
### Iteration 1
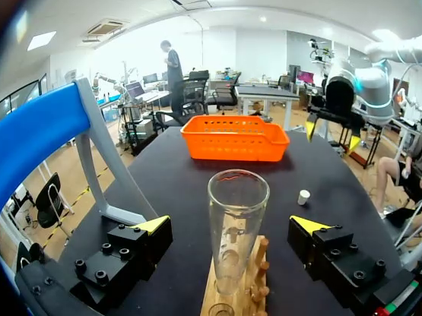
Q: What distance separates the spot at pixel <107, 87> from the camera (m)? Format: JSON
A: {"answer_m": 2.80}
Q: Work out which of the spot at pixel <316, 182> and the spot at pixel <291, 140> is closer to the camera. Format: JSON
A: {"answer": "spot at pixel <316, 182>"}
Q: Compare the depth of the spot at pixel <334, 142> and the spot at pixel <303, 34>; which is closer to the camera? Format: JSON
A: {"answer": "spot at pixel <334, 142>"}

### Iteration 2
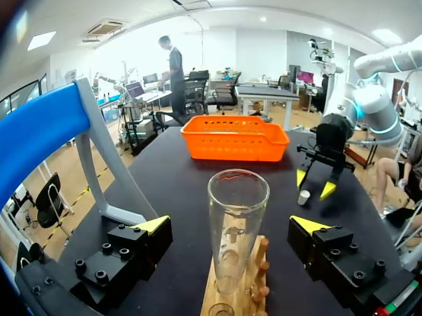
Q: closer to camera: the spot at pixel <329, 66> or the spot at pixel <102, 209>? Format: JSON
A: {"answer": "spot at pixel <102, 209>"}
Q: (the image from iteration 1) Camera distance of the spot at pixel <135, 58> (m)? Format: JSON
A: {"answer_m": 4.67}

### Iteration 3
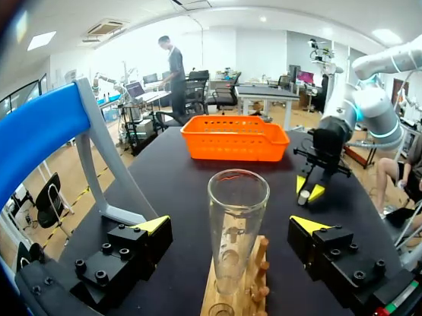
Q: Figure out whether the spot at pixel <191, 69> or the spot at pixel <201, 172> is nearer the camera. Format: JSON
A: {"answer": "spot at pixel <201, 172>"}
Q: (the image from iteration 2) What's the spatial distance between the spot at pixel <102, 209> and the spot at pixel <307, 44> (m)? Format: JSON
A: {"answer_m": 5.97}
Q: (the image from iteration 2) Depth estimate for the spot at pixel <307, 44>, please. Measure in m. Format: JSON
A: {"answer_m": 3.54}
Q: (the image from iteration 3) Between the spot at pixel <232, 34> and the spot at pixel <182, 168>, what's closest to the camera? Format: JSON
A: {"answer": "spot at pixel <182, 168>"}
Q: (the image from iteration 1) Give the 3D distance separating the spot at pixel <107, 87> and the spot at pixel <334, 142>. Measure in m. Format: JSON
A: {"answer_m": 4.44}
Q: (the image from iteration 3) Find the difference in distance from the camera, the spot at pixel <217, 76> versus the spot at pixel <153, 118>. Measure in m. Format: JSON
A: {"answer_m": 1.28}
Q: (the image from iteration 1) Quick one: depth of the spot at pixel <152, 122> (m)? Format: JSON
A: {"answer_m": 2.52}
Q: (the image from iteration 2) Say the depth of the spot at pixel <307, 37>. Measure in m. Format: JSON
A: {"answer_m": 3.39}
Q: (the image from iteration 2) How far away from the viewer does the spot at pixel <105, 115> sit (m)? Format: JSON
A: {"answer_m": 3.98}
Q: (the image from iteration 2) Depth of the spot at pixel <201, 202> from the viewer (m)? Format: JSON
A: {"answer_m": 0.33}
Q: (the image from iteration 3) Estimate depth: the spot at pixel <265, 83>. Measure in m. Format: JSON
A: {"answer_m": 3.20}
